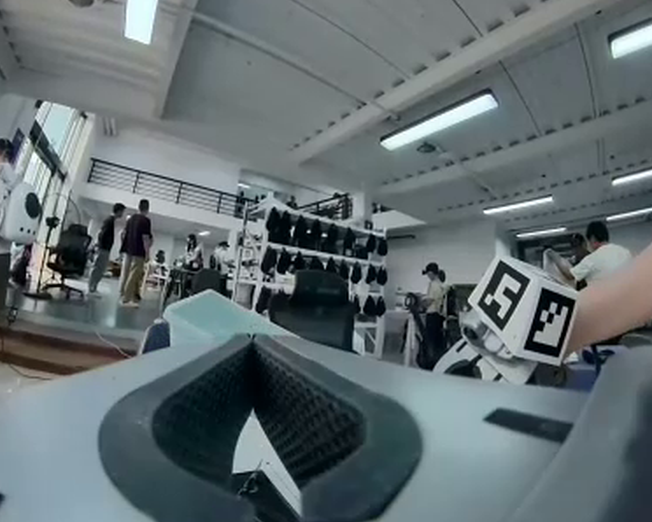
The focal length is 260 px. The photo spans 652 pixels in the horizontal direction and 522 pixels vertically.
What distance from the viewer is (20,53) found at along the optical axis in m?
1.019

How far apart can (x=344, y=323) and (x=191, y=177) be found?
13.857ft

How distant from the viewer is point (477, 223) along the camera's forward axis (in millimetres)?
5739

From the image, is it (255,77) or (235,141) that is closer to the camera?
(255,77)

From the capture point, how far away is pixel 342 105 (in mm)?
2644

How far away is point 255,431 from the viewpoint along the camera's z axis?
22.05 inches

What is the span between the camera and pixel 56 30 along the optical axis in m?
0.991

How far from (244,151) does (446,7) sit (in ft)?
9.018

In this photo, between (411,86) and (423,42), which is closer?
(423,42)

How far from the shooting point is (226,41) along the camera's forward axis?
163.1 centimetres

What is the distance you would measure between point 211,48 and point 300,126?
1545 mm

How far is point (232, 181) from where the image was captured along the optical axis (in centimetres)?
483.1

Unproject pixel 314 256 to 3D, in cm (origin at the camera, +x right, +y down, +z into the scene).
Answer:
(-13.4, -5.0, 326.4)

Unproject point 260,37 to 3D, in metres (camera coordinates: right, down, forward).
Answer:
(-0.443, -1.836, 1.653)

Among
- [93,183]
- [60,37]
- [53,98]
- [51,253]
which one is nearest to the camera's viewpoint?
[60,37]

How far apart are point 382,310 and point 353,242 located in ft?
3.644

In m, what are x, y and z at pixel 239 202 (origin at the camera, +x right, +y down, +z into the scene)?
(-1.678, -1.132, 4.911)

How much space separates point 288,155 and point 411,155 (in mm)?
1762

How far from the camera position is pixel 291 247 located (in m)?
3.047

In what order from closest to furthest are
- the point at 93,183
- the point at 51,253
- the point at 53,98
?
the point at 53,98, the point at 51,253, the point at 93,183

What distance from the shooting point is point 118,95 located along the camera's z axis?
78.12 inches

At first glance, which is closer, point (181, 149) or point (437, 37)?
point (437, 37)

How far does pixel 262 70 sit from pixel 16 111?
11.652ft
